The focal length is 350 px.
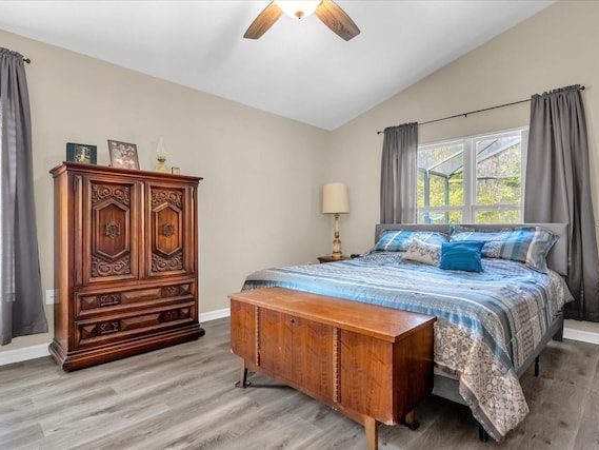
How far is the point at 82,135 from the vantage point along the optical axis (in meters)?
3.05

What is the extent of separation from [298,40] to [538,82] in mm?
2405

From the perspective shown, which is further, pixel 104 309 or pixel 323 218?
pixel 323 218

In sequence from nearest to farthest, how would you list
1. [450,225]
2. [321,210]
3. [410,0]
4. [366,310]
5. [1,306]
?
[366,310] → [1,306] → [410,0] → [450,225] → [321,210]

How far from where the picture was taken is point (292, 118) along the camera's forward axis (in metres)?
4.81

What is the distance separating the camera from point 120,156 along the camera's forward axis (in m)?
3.04

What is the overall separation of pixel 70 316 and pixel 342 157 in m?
3.85

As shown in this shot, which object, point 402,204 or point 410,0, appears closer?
point 410,0

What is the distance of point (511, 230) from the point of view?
333cm

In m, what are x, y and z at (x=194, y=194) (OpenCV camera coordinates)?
(-0.99, -0.29, 3.26)

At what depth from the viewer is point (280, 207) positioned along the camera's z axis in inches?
185

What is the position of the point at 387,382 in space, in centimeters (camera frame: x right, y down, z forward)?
(39, 68, 152)

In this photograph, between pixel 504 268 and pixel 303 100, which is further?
pixel 303 100

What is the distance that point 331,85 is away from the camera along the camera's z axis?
419 centimetres

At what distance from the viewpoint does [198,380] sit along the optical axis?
2394 millimetres

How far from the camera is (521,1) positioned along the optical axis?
328 cm

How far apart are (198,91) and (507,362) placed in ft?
12.1

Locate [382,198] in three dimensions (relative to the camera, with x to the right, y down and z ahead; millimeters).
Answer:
(1086, -345, 4556)

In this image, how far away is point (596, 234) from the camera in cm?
312

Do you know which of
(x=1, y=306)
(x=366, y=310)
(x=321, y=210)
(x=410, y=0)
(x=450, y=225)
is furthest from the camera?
(x=321, y=210)

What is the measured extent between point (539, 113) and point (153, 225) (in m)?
3.74

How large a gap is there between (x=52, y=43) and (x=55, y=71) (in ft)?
0.71

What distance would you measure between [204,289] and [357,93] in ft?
9.91
